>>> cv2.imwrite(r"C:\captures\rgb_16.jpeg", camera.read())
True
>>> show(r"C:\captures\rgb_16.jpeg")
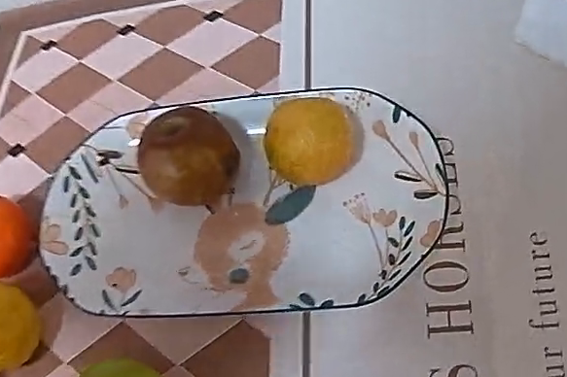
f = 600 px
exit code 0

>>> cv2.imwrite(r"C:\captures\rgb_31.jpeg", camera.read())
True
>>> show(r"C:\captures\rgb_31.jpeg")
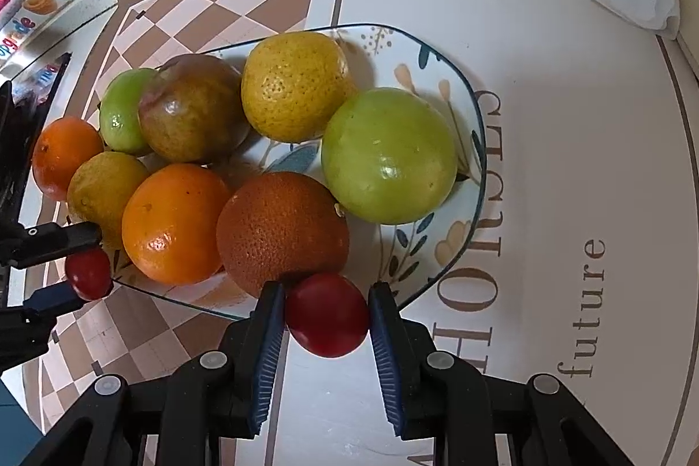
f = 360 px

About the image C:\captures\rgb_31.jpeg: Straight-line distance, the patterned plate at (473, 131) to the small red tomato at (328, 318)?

9.6 cm.

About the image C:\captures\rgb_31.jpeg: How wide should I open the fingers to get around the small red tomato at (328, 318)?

2.6 cm.

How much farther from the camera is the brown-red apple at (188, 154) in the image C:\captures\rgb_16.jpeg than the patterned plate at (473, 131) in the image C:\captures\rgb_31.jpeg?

21.7 cm.

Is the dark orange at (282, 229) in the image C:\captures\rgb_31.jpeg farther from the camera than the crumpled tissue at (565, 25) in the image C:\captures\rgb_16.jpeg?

No.

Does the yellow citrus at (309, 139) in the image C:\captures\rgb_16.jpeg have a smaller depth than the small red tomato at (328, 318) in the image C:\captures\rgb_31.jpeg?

No.

